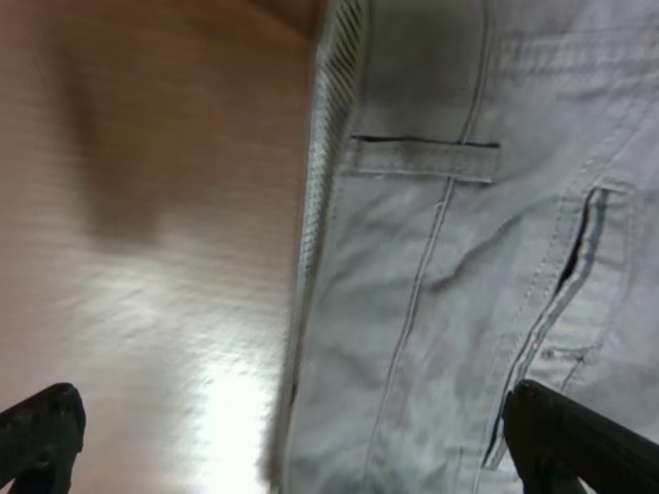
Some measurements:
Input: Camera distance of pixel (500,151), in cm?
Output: I'd say 17.2 centimeters.
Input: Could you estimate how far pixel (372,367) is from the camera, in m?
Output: Roughly 0.186 meters.
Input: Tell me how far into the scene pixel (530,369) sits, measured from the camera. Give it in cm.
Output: Depth: 20.1 centimeters.
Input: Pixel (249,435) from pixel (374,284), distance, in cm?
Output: Roughly 8.0 centimeters in a straight line.
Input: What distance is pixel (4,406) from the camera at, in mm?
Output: That's 148 millimeters.
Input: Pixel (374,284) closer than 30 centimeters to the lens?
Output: yes
